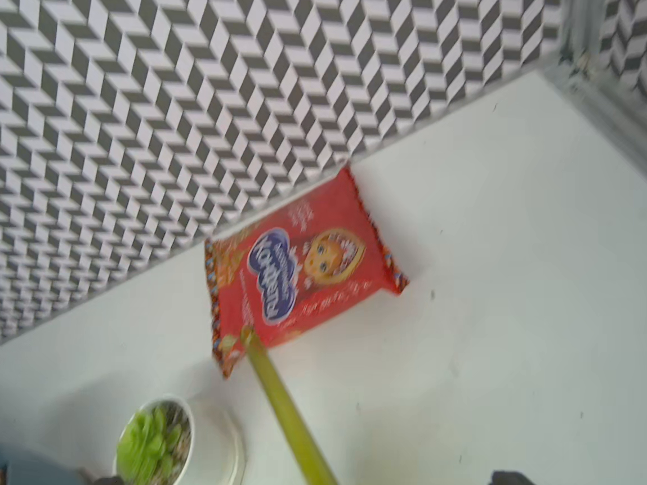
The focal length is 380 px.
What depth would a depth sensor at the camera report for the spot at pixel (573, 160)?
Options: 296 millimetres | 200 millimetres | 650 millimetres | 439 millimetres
439 millimetres
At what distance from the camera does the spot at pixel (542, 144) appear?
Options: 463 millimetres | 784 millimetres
463 millimetres
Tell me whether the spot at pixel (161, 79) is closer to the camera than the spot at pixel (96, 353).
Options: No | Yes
Yes
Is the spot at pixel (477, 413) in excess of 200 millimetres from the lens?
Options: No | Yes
Yes
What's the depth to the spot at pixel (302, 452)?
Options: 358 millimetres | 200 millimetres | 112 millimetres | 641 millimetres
358 millimetres
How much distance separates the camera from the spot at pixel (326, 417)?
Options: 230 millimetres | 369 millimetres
369 millimetres
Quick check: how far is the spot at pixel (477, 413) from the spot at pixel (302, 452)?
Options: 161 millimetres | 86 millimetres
161 millimetres
